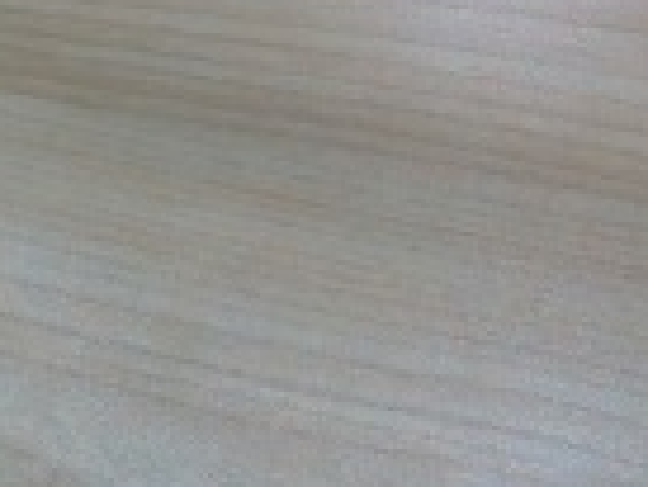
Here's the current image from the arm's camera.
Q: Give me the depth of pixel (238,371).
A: Roughly 12.1 centimetres.
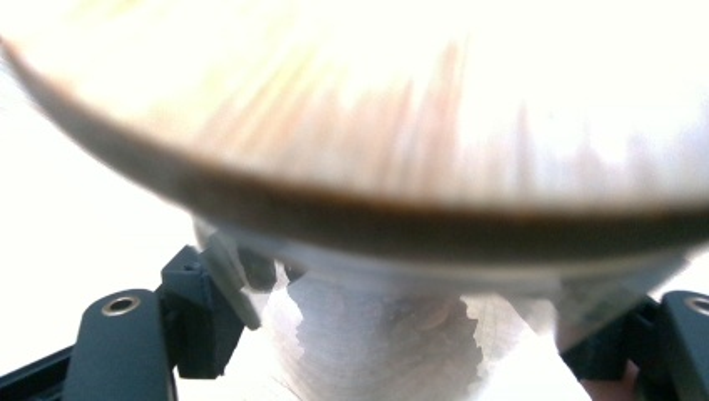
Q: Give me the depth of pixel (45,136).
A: Roughly 25.4 centimetres.
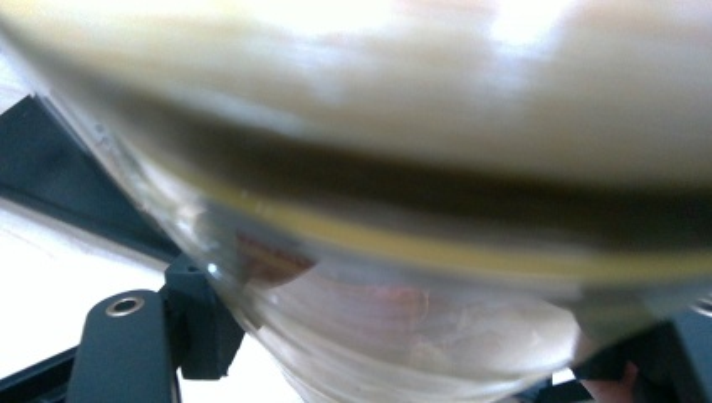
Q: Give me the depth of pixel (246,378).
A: Roughly 18.1 centimetres.
